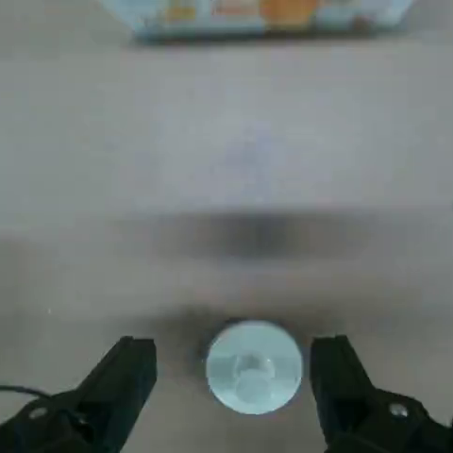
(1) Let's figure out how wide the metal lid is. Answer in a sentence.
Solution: Side to side, the width of the metal lid is about 6.2 cm.
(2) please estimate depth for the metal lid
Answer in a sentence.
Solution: Seen from the camera, the metal lid lies at a depth of 23.3 cm.
